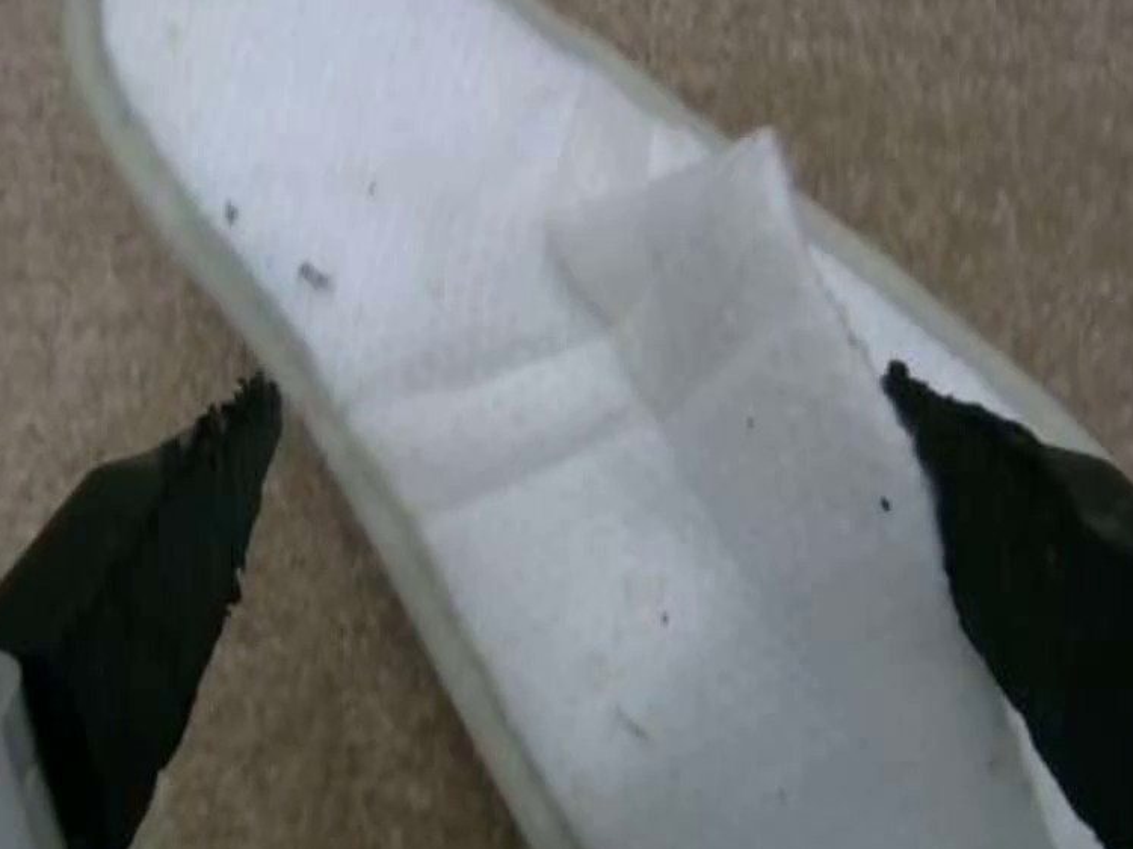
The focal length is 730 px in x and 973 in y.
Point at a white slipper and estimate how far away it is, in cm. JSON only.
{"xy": [558, 333], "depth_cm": 15.1}
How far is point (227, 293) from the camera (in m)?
0.158
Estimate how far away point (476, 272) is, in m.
0.153
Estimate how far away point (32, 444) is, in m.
0.156
